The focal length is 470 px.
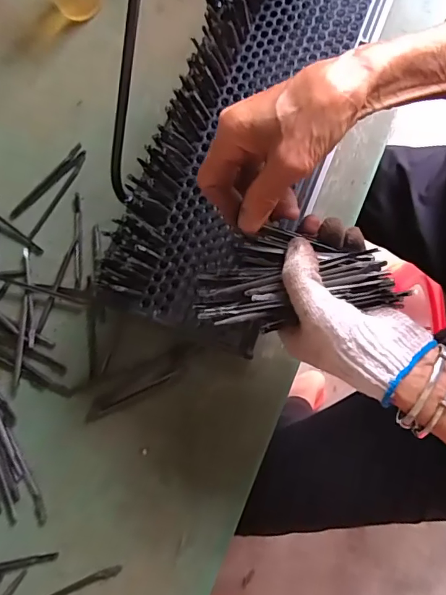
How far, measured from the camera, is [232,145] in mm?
301

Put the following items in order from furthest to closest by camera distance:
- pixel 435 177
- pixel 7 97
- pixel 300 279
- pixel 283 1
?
pixel 7 97
pixel 435 177
pixel 283 1
pixel 300 279

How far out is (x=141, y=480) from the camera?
0.49 m

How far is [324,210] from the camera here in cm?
48.0

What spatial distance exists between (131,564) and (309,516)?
18.7 centimetres

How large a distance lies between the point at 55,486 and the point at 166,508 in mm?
109

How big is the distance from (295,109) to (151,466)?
0.36m

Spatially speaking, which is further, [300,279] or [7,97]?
[7,97]

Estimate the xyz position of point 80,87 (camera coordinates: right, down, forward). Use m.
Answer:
(-0.158, -0.249, 0.576)

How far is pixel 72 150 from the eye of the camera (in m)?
0.55

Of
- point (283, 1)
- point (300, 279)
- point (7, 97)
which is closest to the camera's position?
point (300, 279)

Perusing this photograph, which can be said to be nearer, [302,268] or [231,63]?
[302,268]

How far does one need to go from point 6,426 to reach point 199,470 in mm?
199

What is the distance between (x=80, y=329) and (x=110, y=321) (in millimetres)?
35

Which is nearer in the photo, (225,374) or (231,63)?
(231,63)

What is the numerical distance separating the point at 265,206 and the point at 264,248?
3.6 cm

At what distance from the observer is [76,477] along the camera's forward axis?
49.9cm

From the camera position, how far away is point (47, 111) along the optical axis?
1.891 feet

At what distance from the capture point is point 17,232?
0.56m

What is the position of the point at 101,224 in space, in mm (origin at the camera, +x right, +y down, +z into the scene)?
(-123, -83, 540)

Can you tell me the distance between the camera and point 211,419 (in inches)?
18.59

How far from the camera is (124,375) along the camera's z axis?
502mm

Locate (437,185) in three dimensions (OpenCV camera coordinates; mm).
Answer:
(252, -131, 498)
